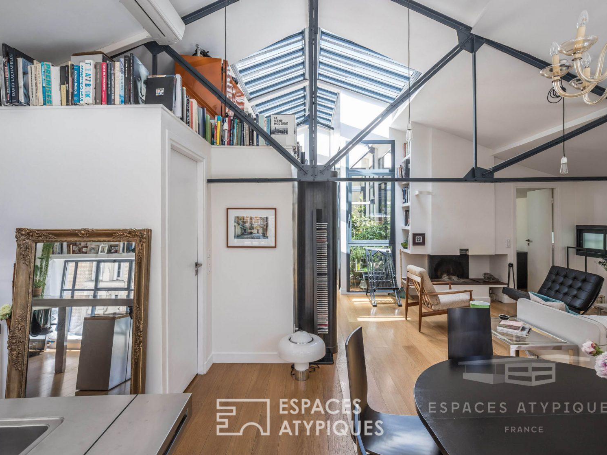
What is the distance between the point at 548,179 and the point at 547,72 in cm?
168

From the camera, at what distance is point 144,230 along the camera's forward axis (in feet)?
6.72

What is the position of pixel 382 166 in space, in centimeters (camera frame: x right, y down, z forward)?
(159, -125, 639)

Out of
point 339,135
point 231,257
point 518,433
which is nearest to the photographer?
point 518,433

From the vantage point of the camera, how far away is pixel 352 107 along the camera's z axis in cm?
596

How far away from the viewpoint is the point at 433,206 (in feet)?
18.0

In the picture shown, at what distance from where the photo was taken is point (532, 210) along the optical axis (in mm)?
6491

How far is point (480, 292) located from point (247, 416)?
15.5ft

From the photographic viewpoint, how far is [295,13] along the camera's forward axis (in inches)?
128

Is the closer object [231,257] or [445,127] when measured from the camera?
[231,257]

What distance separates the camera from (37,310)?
194 cm

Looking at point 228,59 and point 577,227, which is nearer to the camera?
point 228,59

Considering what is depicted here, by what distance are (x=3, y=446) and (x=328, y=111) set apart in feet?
24.5

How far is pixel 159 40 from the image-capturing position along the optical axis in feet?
8.23

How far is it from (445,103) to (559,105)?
1345 mm

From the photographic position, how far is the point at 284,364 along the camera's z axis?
129 inches

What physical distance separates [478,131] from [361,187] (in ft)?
7.32

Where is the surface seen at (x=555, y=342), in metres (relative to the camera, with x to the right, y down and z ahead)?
(1.84, 0.84, 2.31)

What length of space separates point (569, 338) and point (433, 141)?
395 cm

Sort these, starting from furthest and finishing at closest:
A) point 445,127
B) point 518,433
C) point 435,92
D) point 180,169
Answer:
1. point 445,127
2. point 435,92
3. point 180,169
4. point 518,433

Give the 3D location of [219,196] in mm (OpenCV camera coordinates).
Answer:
(-872, -326, 3251)

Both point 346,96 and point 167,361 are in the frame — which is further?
point 346,96

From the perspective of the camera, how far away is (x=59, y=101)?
2.10m
